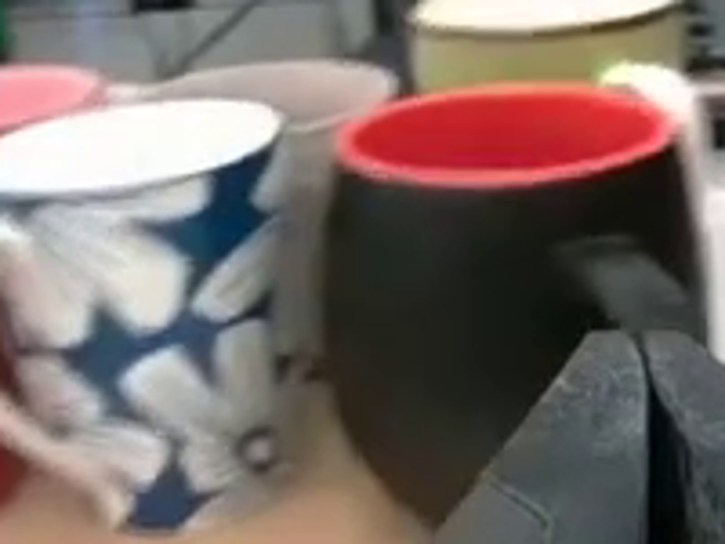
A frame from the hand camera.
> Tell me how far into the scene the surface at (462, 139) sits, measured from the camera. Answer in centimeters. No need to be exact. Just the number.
34
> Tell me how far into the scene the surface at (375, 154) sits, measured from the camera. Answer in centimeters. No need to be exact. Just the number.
33
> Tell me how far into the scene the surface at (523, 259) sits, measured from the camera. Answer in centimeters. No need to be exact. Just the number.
27
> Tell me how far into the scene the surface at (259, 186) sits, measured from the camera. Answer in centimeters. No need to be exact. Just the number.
32
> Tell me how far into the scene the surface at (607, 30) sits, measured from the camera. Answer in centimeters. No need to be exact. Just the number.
37
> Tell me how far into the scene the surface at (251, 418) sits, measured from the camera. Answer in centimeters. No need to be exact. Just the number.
35
